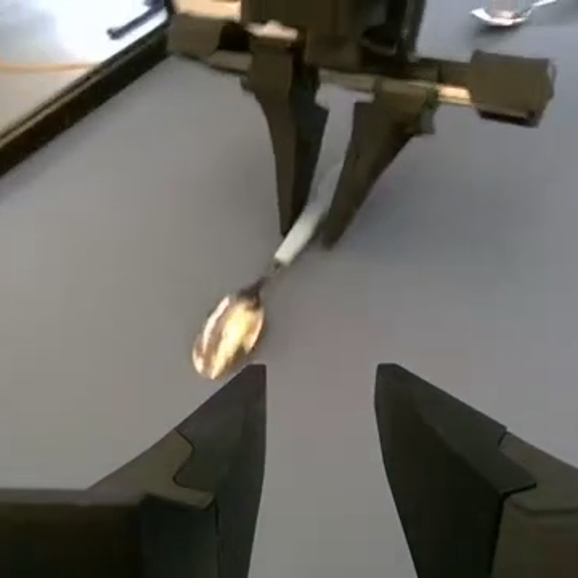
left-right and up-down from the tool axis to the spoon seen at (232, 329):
left by 0.028 m, then down by 0.039 m
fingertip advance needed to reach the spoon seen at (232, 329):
0.118 m
